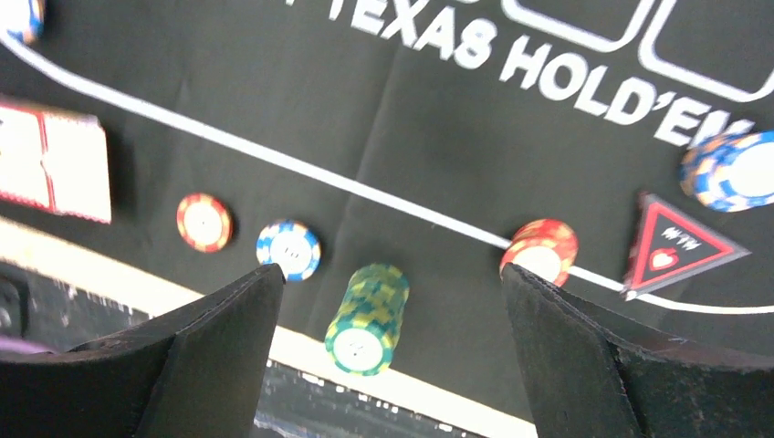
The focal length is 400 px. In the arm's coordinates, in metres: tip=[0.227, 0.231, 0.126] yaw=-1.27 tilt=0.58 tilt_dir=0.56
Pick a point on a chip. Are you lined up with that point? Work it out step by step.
Chip: at (205, 225)
Spot straight below the gripper: (420, 219)
Gap right in the picture ≈ -0.149 m
Gap up in the picture ≈ -0.008 m
Picture right, in the arm's axes = (cos(yaw), sin(yaw)) = (cos(-1.27), sin(-1.27)) = (0.296, -0.955)
Picture up, in the arm's axes = (-sin(yaw), cos(yaw)) = (0.955, 0.296)
Move = gap right * picture right + gap up * picture up = -0.149 * (0.296, -0.955) + (-0.008) * (0.955, 0.296) = (-0.052, 0.140) m
Goal = tip + move = (0.227, 0.231) + (-0.052, 0.140) = (0.175, 0.371) m
Distance to move = sqrt((-0.052)^2 + 0.140^2) = 0.149 m
Lined up (within 0.02 m)? 0.149 >= 0.02, so no
